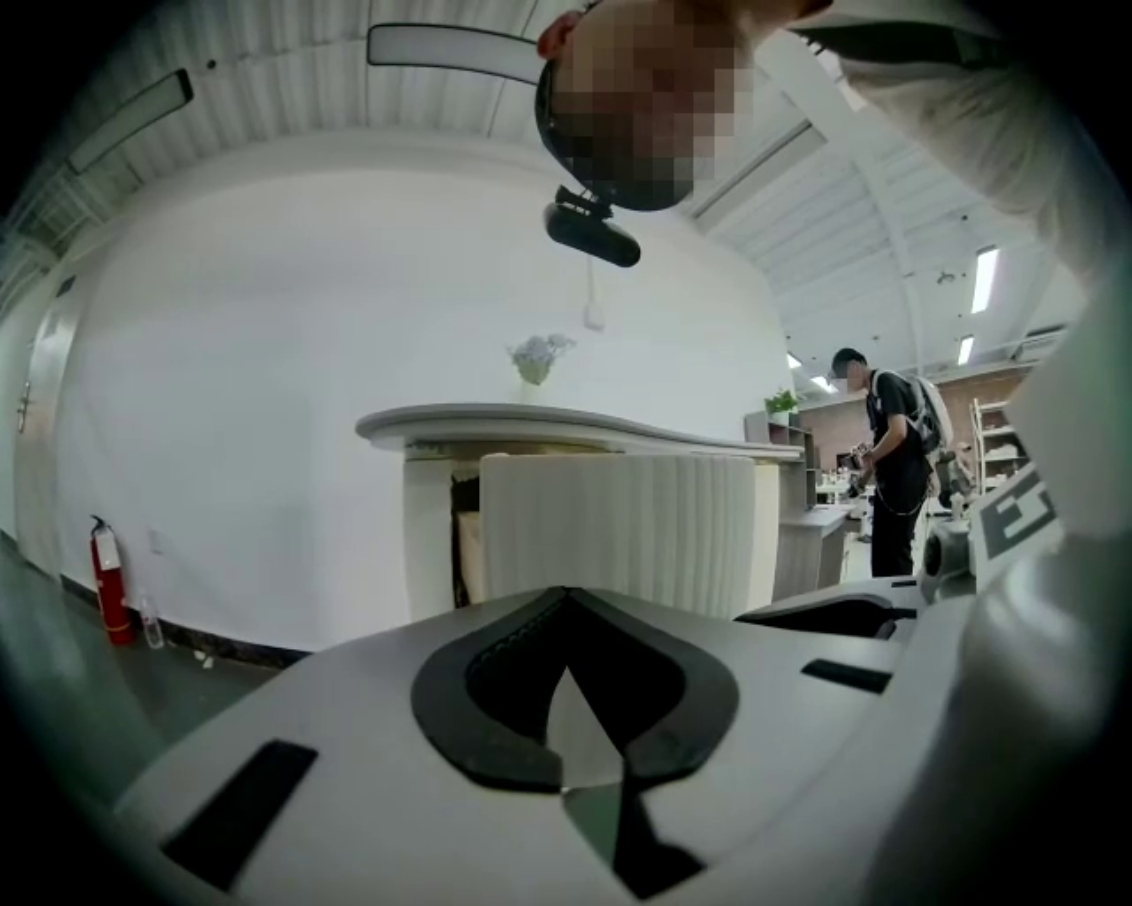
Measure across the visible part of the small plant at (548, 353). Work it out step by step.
Real span ≈ 16.7 cm
Edge pixels: (518, 369), (573, 341)
Apparent span = sqrt((573 - 518)^2 + (369 - 341)^2) = 62 px
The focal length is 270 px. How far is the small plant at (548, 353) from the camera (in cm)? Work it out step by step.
Depth = focal length * real span / apparent span = 270 * 16.7 / 62 = 72.7 cm
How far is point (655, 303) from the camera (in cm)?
122.2
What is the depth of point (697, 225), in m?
1.564
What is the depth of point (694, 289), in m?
1.385
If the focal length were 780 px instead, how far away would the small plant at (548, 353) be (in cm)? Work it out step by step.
Depth = focal length * real span / apparent span = 780 * 16.7 / 62 = 210.1 cm
